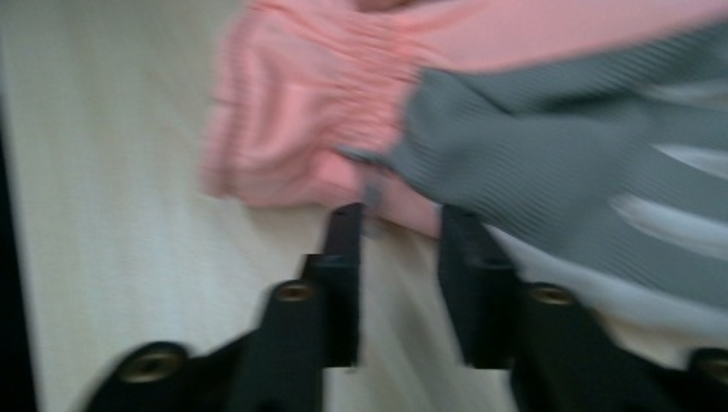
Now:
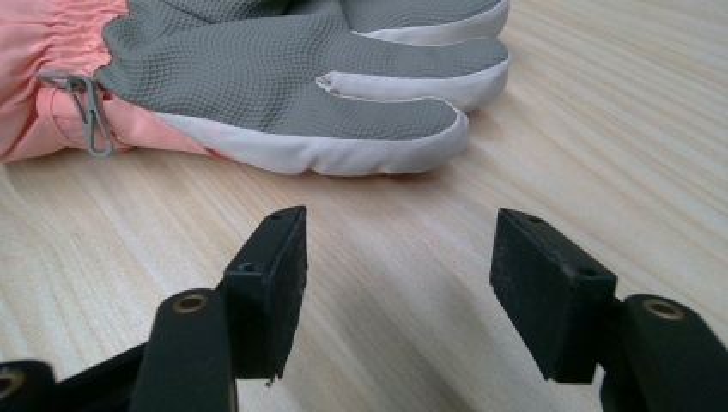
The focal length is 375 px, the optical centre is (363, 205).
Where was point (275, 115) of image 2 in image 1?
[565, 238]
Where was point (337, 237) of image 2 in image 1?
hidden
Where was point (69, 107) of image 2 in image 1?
[347, 177]
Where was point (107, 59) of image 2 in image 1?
[399, 137]
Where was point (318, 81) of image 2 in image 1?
[613, 204]
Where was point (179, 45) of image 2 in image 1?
[480, 140]
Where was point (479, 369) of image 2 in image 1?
out of view
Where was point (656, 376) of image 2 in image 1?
on the gripper
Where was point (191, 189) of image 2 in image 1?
[427, 274]
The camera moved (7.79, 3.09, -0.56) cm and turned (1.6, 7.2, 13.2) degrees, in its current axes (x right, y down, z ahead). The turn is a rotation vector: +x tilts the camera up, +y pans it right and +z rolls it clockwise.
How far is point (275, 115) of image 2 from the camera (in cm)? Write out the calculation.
Same point in image 1: (565, 238)
Lens distortion: small
With the camera's turn undone = (565, 238) rotated by (-1.6, -7.2, -13.2) degrees = (511, 207)
Parallax in x = 511 − 275 = 236 px
Pixels from centre = 511 − 363 = 148 px
Depth = (focal length × move right − pixels from centre × move ahead) ÷ parallax = (375 × 7.79 − 148 × (-0.56)) ÷ 236 = (2921.25 − (-82.88)) ÷ 236 = 3004.13 ÷ 236 = 12.7 cm
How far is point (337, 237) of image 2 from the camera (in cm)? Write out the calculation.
Same point in image 1: hidden, so can't triangulate
Depth ≈ 13.3 cm
